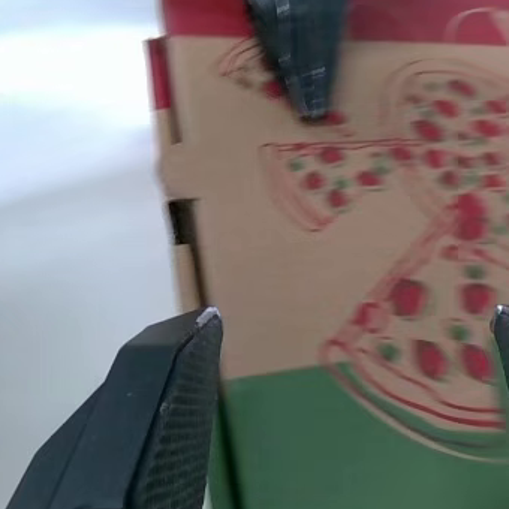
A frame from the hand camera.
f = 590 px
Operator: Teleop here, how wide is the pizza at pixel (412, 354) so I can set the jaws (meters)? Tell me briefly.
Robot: Width-wise, the pizza at pixel (412, 354) comes in at 0.041m.
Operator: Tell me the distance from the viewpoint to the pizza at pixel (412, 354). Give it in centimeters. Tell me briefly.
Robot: The depth of the pizza at pixel (412, 354) is 14.6cm.
